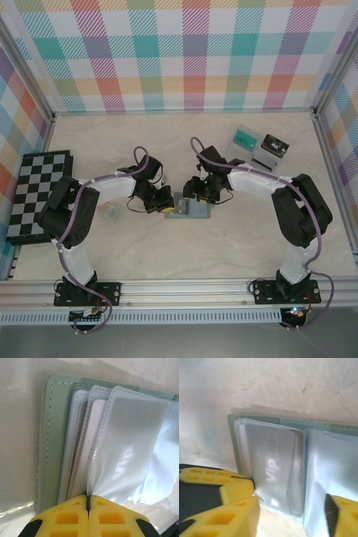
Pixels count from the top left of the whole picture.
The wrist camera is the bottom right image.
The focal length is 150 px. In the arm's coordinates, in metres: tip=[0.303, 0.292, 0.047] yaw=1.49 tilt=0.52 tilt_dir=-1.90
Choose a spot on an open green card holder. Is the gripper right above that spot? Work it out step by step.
Open green card holder: at (285, 421)
Going straight down, the gripper lands at: (313, 477)
Offset right in the image ≈ -0.027 m
Offset up in the image ≈ 0.044 m
Image right, in the arm's axes = (cos(yaw), sin(yaw)) = (cos(1.49), sin(1.49)) = (0.081, 0.997)
Image up, in the arm's axes = (-sin(yaw), cos(yaw)) = (-0.997, 0.081)
Move = offset right · image right + offset up · image up = -0.027 · (0.081, 0.997) + 0.044 · (-0.997, 0.081) = (-0.046, -0.023) m
New position = tip + move = (0.303, 0.292) + (-0.046, -0.023) = (0.257, 0.269) m
Length of the move = √((-0.046)² + (-0.023)²) = 0.051 m
Lined up (within 0.02 m)? 0.051 ≥ 0.02, so no
